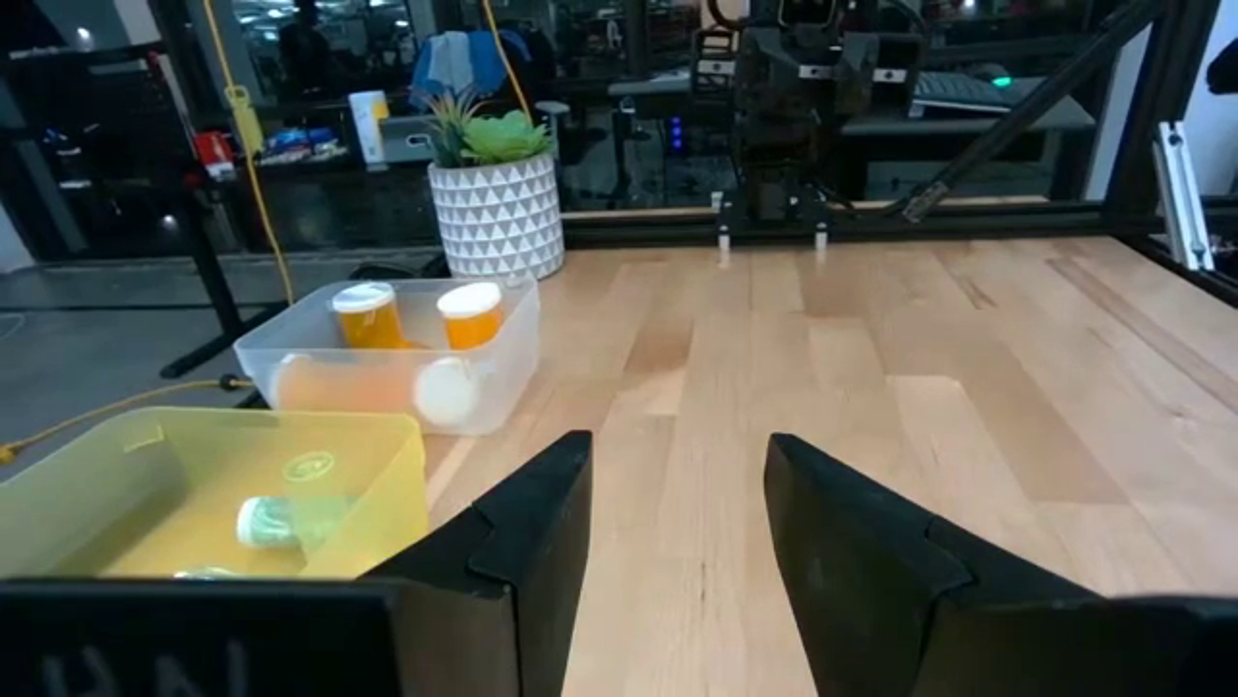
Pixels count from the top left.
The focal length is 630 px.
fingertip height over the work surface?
0.162 m
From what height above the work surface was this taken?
0.230 m
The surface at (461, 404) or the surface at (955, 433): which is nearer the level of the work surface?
The surface at (955, 433)
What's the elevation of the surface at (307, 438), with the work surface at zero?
0.048 m
